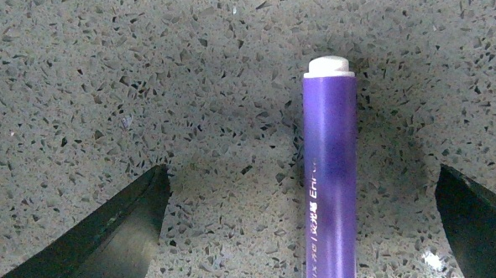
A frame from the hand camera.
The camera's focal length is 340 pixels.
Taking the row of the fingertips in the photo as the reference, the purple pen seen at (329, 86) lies above it.
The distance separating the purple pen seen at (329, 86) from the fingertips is 1.2 in.
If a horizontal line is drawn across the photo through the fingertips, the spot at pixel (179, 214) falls below it.
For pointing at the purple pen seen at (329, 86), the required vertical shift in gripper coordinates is up.
